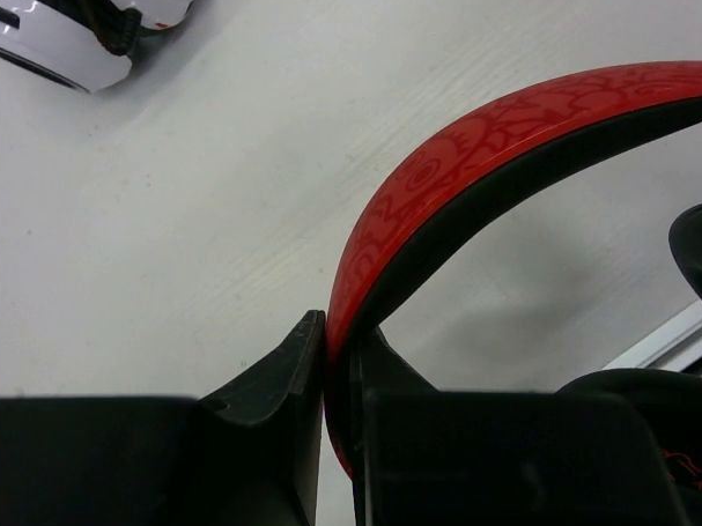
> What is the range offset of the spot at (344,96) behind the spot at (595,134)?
21.4 centimetres
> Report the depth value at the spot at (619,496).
2.9 centimetres
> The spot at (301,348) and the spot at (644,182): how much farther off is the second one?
17.1 centimetres
